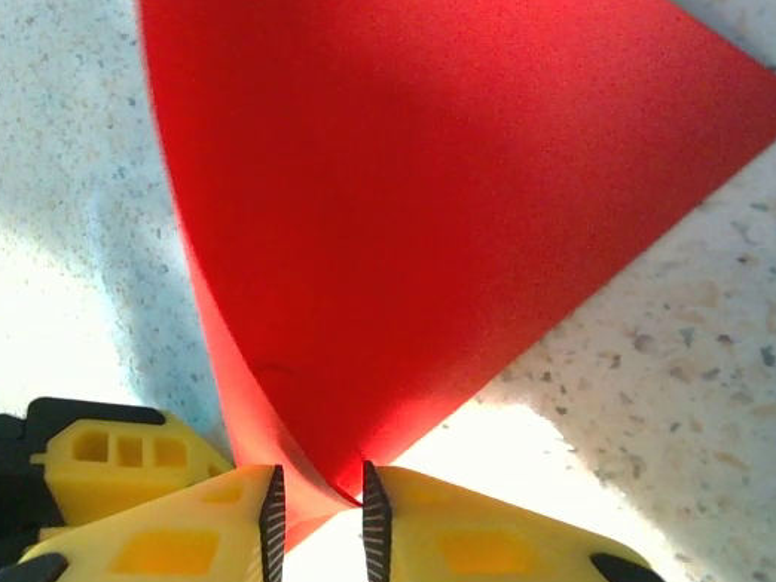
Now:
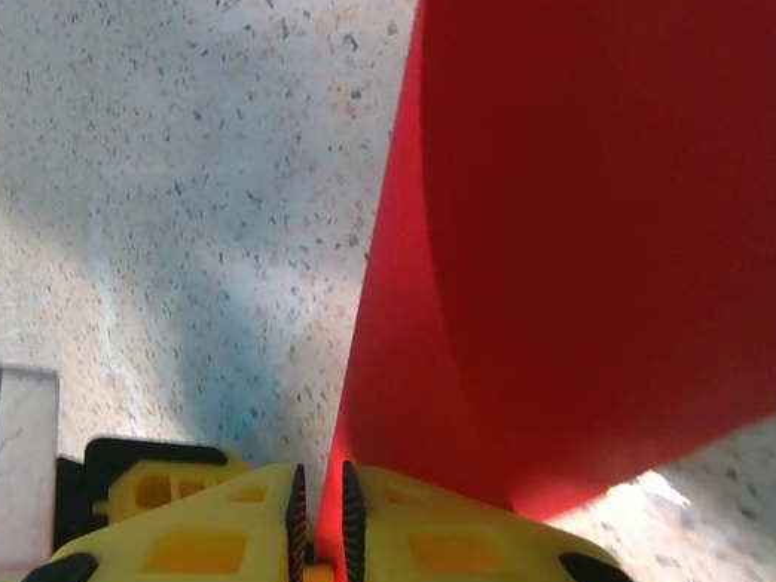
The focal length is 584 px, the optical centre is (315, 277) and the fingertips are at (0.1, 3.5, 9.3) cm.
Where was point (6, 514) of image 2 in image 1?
out of view
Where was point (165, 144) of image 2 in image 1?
[109, 132]
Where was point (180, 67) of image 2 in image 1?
[115, 58]
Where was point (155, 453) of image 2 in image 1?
[95, 412]
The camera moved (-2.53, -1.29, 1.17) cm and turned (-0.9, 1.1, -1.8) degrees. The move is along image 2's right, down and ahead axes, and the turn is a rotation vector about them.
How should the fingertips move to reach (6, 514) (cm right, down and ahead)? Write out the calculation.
Same point in image 1: out of view, so can't triangulate
Depth: about 7.9 cm
Right of the camera = (x - centre x) * depth / focal length = (6 - 315) * 7.9 / 584 = -4.2 cm
Down from the camera = (y - centre y) * depth / focal length = (514 - 277) * 7.9 / 584 = 3.2 cm
Offset = (right, down, depth) - fingertips = (-4.2, 3.2, 7.9) - (0.1, 3.5, 9.3) = (-4.3, -0.3, -1.4) cm
Between the fingers? maybe
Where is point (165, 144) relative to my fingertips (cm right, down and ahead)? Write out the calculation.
Same point in image 1: (109, 132)
Lens distortion: small
Without the rotation = (109, 132) rotated by (0.9, -1.1, 1.8) degrees = (100, 115)
Parallax in x = 100 - 165 = -65 px
Pixels from centre = 100 - 315 = -215 px
Depth = (focal length * move right - pixels from centre * move ahead) / parallax = (584 * (-2.53) - (-215) * 1.17) / (-65) = (-1477.52 - (-251.55)) / (-65) = -1225.97 / (-65) = 18.9 cm
Right of the camera = (x - centre x) * depth / focal length = (165 - 315) * 18.9 / 584 = -4.9 cm
Down from the camera = (y - centre y) * depth / focal length = (144 - 277) * 18.9 / 584 = -4.3 cm
Offset = (right, down, depth) - fingertips = (-4.9, -4.3, 18.9) - (0.1, 3.5, 9.3) = (-5.0, -7.8, 9.6) cm
Between the fingers? no
